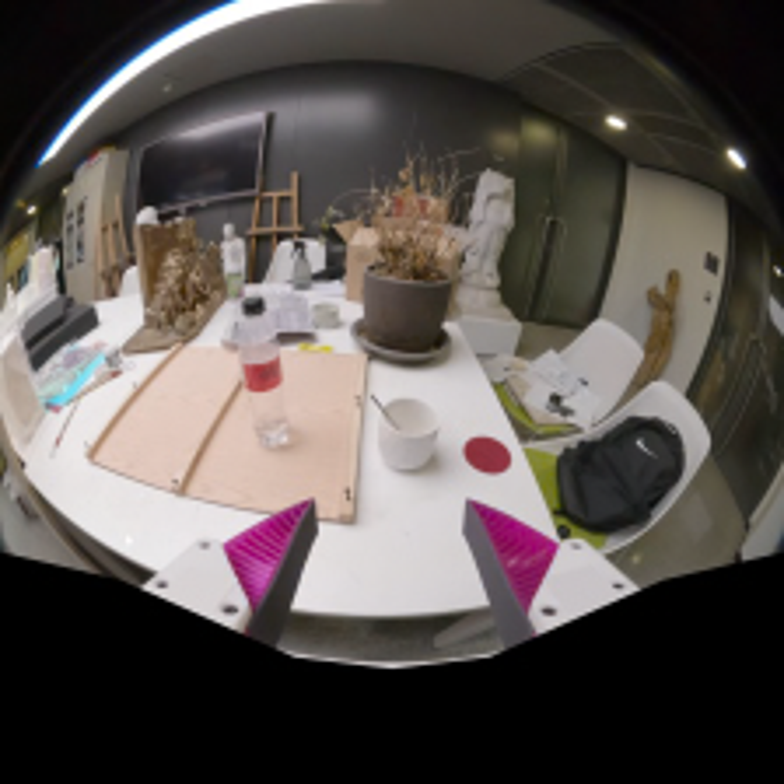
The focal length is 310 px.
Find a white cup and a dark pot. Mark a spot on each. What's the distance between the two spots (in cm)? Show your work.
White cup: pixel (411, 446), depth ~ 42.9 cm
Dark pot: pixel (397, 313), depth ~ 68.7 cm
Offset in the image plane ~ 25.6 cm
Depth offset = 68.7 - 42.9 = 25.8 cm
Straight-line distance = sqrt(offset in the image plane**2 + depth offset**2) = sqrt(25.6**2 + 25.8**2) = 36.3 cm
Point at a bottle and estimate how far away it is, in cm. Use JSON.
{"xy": [257, 337], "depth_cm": 36.9}
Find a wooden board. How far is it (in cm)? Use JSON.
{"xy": [190, 432], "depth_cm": 47.3}
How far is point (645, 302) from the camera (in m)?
2.55
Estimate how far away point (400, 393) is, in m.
0.65
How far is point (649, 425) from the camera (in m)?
0.71
